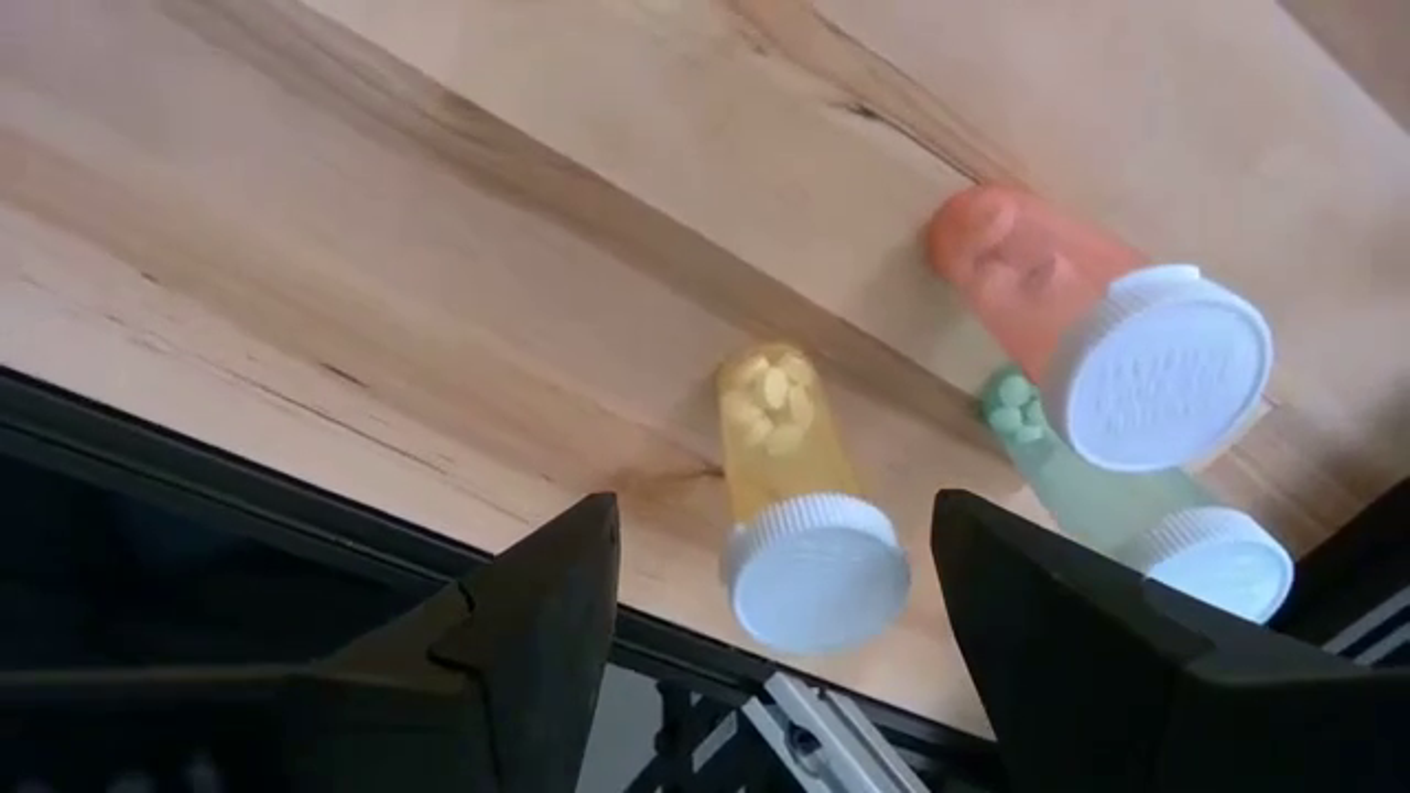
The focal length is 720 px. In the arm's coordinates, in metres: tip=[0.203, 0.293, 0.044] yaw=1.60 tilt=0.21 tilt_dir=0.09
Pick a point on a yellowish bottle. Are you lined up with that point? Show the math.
Yellowish bottle: at (816, 571)
Spot straight below the gripper: (788, 516)
Error right in the image ≈ 0.004 m
Error up in the image ≈ -0.003 m
Image right, in the arm's axes = (cos(yaw), sin(yaw)) = (cos(1.60), sin(1.60)) = (-0.029, 1.000)
Image up, in the arm's axes = (-sin(yaw), cos(yaw)) = (-1.000, -0.029)
Move = error right * image right + error up * image up = 0.004 * (-0.029, 1.000) + (-0.003) * (-1.000, -0.029) = (0.003, 0.004) m
New position = tip + move = (0.203, 0.293) + (0.003, 0.004) = (0.206, 0.297) m
Distance to move = sqrt(0.003^2 + 0.004^2) = 0.005 m
Lined up (within 0.02 m)? 0.005 < 0.02, so yes
